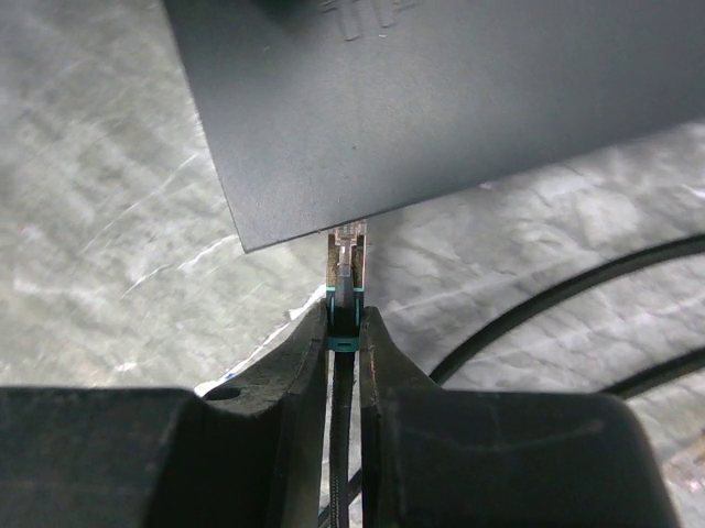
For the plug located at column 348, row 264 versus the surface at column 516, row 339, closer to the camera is the plug located at column 348, row 264.
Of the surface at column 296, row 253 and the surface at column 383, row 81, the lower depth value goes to the surface at column 383, row 81.
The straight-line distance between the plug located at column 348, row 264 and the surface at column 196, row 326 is 0.075 m.
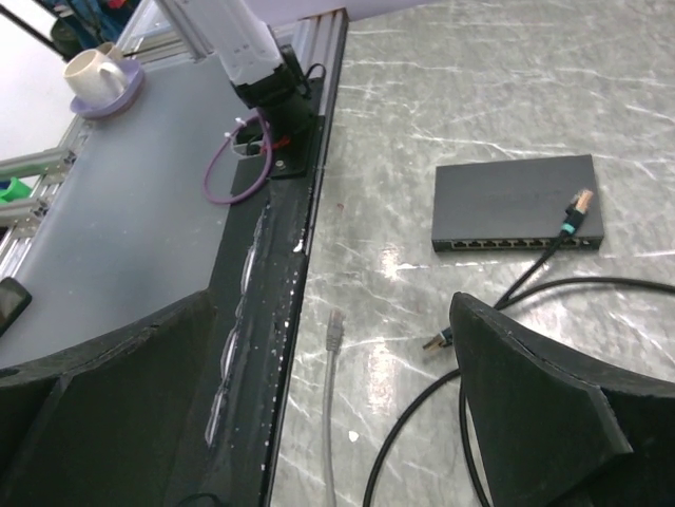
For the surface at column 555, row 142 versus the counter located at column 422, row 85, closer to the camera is the surface at column 555, row 142.
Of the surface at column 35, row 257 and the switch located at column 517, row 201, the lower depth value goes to the switch located at column 517, row 201.
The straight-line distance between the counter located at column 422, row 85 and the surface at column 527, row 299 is 0.351 m.
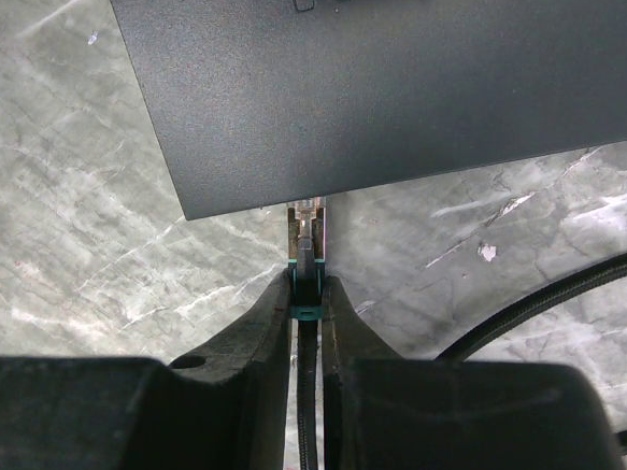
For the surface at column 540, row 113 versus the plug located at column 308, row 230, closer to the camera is the surface at column 540, row 113.
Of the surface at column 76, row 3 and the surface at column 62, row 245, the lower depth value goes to the surface at column 76, row 3.
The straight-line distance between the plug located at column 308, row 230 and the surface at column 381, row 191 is 0.028 m.
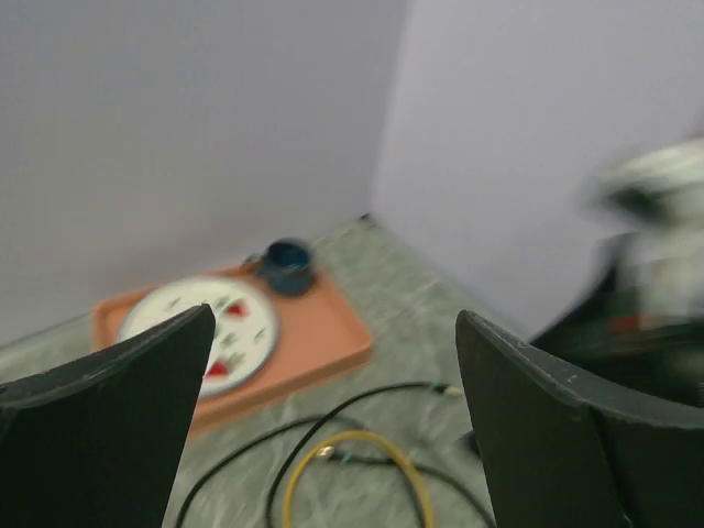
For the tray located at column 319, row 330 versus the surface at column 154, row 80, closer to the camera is the surface at column 154, row 80.
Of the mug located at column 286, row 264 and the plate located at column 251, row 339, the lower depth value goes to the plate.
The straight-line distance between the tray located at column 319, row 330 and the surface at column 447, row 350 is 0.200 m.
